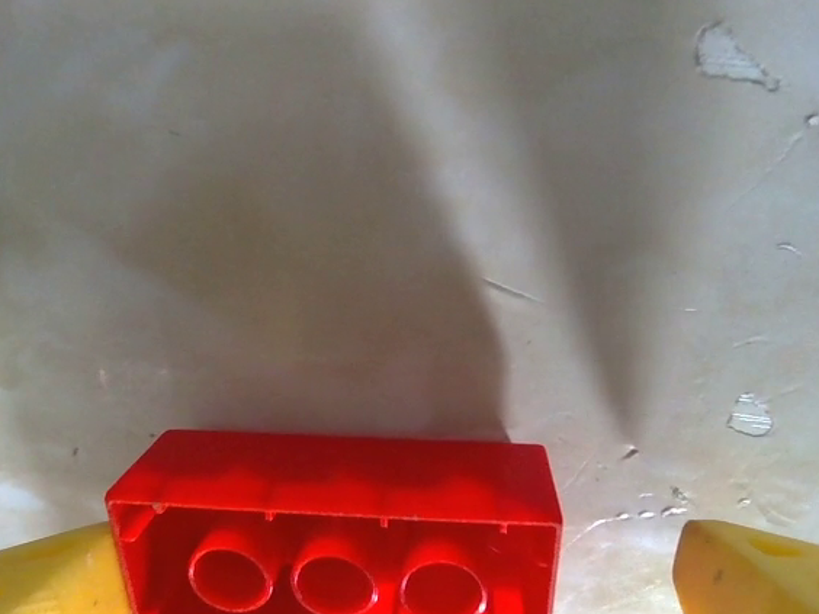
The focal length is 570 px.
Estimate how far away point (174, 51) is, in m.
0.080
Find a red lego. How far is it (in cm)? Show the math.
Location: (282, 553)
Edges: (119, 553), (556, 553)
Span in the image = 556 - 119 = 437 px
Actual span ≈ 6.4 cm
Distance from the camera = focal length · actual span / span in the image = 570 · 6.4 / 437 = 8.3 cm
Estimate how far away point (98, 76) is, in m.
0.082
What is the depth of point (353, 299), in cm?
9.1
